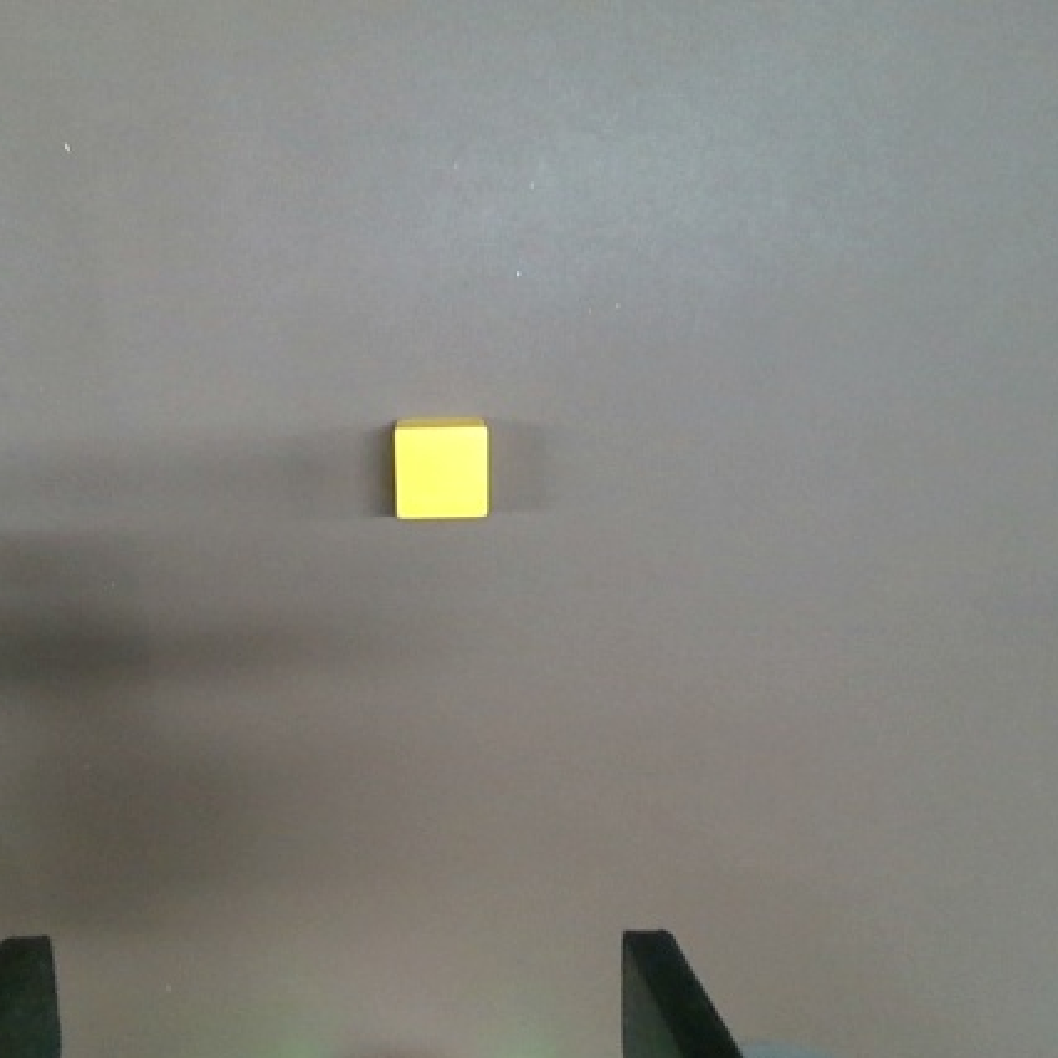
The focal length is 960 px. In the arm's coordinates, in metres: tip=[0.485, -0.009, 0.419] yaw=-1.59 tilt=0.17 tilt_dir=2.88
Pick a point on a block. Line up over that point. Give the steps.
Block: at (443, 468)
Spot straight below the gripper: (405, 514)
Gap right in the picture ≈ 0.020 m
Gap up in the picture ≈ 0.026 m
Picture right, in the arm's axes = (cos(yaw), sin(yaw)) = (cos(-1.59), sin(-1.59)) = (-0.019, -1.000)
Picture up, in the arm's axes = (-sin(yaw), cos(yaw)) = (1.000, -0.019)
Move = gap right * picture right + gap up * picture up = 0.020 * (-0.019, -1.000) + 0.026 * (1.000, -0.019) = (0.026, -0.020) m
New position = tip + move = (0.485, -0.009) + (0.026, -0.020) = (0.511, -0.029) m
Length of the move = sqrt(0.026^2 + (-0.020)^2) = 0.033 m
Already lined up (within 0.02 m)? 0.033 >= 0.02, so no
